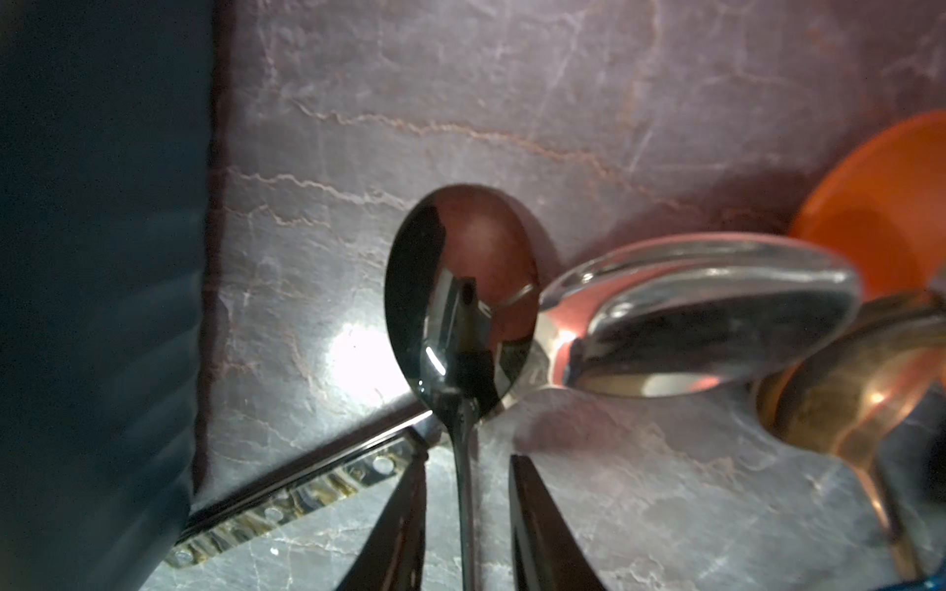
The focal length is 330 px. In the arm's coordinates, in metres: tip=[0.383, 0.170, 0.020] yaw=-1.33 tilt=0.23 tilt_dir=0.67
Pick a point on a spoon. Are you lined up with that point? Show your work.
Spoon: at (813, 397)
Spot straight below the gripper: (469, 477)
Error right in the picture ≈ 0.084 m
Error up in the picture ≈ 0.030 m
Picture right, in the arm's axes = (cos(yaw), sin(yaw)) = (cos(-1.33), sin(-1.33)) = (0.238, -0.971)
Picture up, in the arm's axes = (-sin(yaw), cos(yaw)) = (0.971, 0.238)
Move = error right * picture right + error up * picture up = 0.084 * (0.238, -0.971) + 0.030 * (0.971, 0.238) = (0.049, -0.074) m
New position = tip + move = (0.383, 0.170) + (0.049, -0.074) = (0.432, 0.096) m
Length of the move = sqrt(0.049^2 + (-0.074)^2) = 0.089 m
Lined up (within 0.02 m)? 0.089 >= 0.02, so no
